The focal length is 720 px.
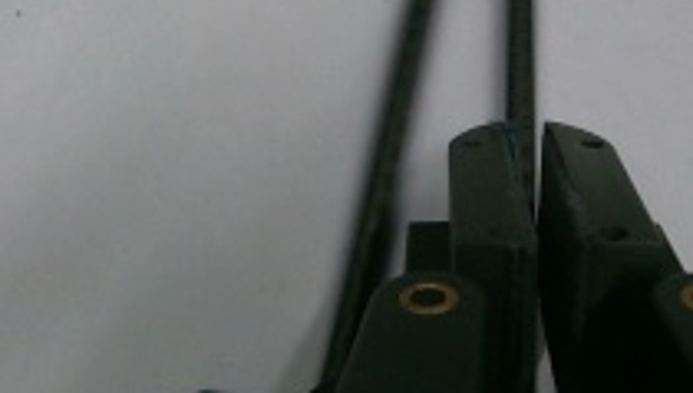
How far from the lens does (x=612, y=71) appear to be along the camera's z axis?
124mm

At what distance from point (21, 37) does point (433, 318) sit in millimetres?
99

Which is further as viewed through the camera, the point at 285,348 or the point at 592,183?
the point at 285,348

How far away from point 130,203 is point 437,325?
0.068 metres

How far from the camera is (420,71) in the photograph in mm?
126

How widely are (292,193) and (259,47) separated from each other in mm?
29

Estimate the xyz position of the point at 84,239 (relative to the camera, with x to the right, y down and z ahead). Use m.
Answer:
(-0.040, 0.006, 0.118)

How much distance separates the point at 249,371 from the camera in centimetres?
10.9

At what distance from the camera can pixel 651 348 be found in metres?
0.069

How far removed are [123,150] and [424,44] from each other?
0.177 ft

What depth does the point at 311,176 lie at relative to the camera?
0.393 feet

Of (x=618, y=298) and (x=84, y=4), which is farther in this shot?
(x=84, y=4)

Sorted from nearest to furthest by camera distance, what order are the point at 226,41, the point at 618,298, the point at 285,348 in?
the point at 618,298 → the point at 285,348 → the point at 226,41

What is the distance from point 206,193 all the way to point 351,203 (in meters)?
0.023

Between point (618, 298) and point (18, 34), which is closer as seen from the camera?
point (618, 298)

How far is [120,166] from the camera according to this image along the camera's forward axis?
12.3cm

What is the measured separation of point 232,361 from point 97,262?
0.026 metres

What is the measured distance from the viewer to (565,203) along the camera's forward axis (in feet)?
0.272

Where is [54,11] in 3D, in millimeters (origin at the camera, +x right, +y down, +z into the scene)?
(-51, -33, 135)

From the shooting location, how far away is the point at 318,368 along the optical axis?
0.355ft

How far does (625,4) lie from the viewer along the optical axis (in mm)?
129

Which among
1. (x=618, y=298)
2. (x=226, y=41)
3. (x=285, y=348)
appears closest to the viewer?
(x=618, y=298)

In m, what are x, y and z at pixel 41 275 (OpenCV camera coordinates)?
(-0.045, 0.011, 0.117)
